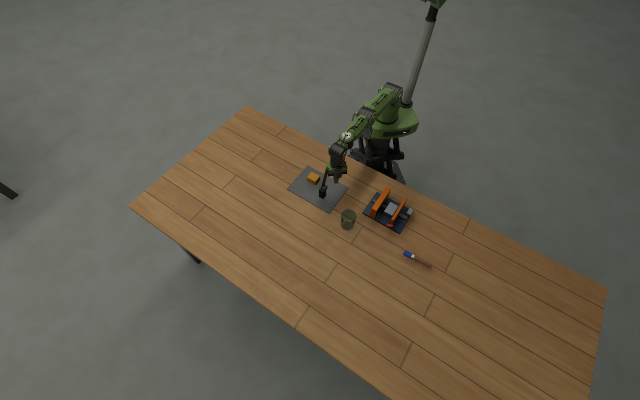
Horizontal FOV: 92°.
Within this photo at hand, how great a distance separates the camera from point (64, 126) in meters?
3.04

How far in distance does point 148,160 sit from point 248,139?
1.43m

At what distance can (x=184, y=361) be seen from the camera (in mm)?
1962

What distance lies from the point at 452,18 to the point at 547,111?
186.2 cm

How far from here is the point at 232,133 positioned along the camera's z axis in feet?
6.38

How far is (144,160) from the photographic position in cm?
282.0

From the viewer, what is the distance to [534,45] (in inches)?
150.62

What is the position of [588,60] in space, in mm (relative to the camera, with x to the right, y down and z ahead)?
(3158, -1641, 3671)

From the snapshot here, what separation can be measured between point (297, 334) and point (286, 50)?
3.17m

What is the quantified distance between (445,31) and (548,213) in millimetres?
2679

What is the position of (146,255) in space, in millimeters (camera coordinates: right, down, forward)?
(-1298, 415, 2336)

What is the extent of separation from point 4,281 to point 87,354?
904 millimetres

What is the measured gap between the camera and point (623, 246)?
7.890 feet

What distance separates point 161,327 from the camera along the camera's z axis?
6.784ft

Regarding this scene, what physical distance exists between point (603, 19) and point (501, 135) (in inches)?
115.16

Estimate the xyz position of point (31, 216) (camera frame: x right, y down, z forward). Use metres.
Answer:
(-2.315, 0.132, 2.505)

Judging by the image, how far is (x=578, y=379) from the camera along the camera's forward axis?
1.25 metres

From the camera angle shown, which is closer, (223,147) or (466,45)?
(223,147)

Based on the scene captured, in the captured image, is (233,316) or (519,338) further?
(233,316)

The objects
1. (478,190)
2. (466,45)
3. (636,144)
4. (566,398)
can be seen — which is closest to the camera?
(566,398)

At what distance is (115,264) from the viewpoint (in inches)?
90.43

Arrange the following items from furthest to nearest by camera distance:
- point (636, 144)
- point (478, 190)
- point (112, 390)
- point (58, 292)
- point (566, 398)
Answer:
point (636, 144) → point (478, 190) → point (58, 292) → point (112, 390) → point (566, 398)
